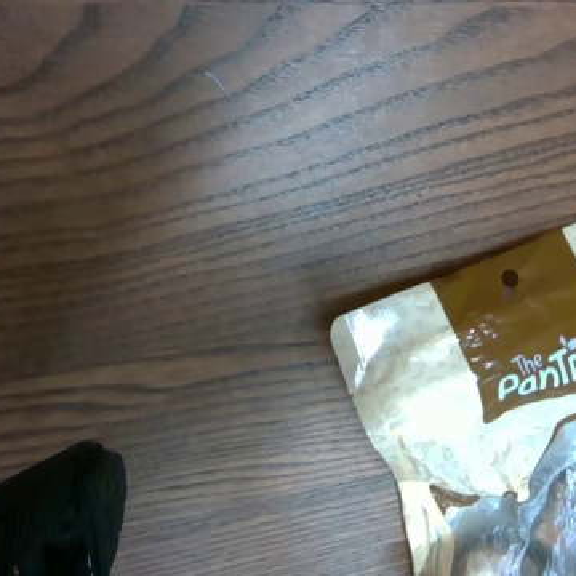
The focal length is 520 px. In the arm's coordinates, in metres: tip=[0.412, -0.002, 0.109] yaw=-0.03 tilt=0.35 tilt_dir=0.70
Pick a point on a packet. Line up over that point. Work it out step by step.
Packet: at (484, 357)
Where the gripper would land: (284, 310)
Error right in the picture ≈ 0.068 m
Error up in the picture ≈ -0.013 m
Picture right, in the arm's axes = (cos(yaw), sin(yaw)) = (cos(-0.03), sin(-0.03)) = (1.000, -0.030)
Picture up, in the arm's axes = (-sin(yaw), cos(yaw)) = (0.030, 1.000)
Move = error right × picture right + error up × picture up = 0.068 × (1.000, -0.030) + (-0.013) × (0.030, 1.000) = (0.068, -0.015) m
Target = tip + move = (0.412, -0.002) + (0.068, -0.015) = (0.480, -0.017) m
Distance to move = √(0.068² + (-0.015)²) = 0.070 m
Lined up before the move (within 0.02 m)? 0.070 ≥ 0.02, so no
